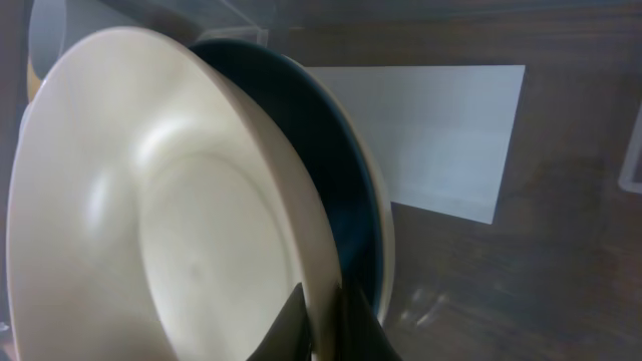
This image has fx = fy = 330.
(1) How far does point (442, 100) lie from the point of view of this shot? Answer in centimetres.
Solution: 16.3
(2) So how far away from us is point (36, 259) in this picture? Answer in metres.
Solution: 0.170
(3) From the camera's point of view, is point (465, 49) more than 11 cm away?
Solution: yes
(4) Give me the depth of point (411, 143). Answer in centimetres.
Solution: 17.2
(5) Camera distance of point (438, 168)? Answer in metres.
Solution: 0.164
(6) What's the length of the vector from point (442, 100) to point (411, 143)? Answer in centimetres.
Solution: 2.6
